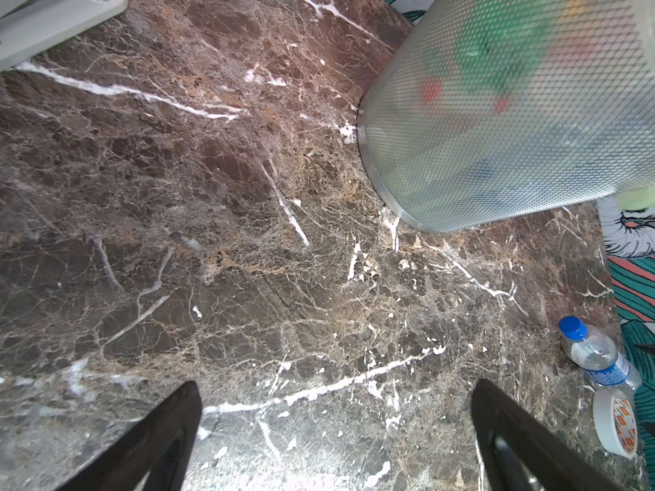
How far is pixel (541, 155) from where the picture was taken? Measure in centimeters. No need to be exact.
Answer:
20 centimeters
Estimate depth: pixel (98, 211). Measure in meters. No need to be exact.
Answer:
0.20 meters
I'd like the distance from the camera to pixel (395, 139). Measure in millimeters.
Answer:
272 millimeters
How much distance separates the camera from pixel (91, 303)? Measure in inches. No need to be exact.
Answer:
7 inches
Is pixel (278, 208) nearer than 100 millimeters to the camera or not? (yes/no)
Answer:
no
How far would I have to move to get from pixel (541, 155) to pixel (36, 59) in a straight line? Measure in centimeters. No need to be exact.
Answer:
37 centimeters
